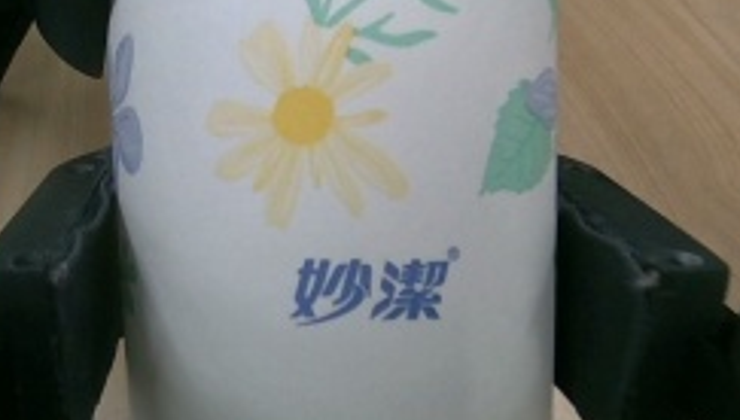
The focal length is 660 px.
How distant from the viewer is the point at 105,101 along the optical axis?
0.32 meters

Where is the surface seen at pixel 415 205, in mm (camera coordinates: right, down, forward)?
(5, -1, 73)

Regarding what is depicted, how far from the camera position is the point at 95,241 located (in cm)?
7.3

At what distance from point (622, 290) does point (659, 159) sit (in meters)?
0.20

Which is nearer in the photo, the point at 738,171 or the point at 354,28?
the point at 354,28

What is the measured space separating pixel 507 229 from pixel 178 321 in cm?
3.9

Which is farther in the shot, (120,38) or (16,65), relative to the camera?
(16,65)

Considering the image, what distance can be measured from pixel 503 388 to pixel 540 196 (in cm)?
2.2

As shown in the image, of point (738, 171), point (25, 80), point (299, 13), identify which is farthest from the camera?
point (25, 80)

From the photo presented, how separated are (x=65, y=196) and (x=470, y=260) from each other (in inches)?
1.93

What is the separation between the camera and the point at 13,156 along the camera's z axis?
0.30 metres

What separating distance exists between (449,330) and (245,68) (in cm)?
3.6

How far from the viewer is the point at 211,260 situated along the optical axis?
0.239 feet

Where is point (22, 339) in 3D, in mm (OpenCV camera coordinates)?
(-35, 13, 64)

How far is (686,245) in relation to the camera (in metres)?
0.08

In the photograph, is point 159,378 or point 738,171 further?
point 738,171

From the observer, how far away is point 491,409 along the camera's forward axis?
7.9 cm

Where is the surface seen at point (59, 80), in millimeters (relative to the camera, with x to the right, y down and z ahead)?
(-171, -71, 340)

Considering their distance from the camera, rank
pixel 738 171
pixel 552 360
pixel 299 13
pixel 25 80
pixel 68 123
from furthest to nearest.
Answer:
pixel 25 80
pixel 68 123
pixel 738 171
pixel 552 360
pixel 299 13

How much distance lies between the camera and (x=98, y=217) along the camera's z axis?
7.6 centimetres

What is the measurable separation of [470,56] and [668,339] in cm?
3.6

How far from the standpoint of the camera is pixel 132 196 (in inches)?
3.06

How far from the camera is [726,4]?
0.32 m
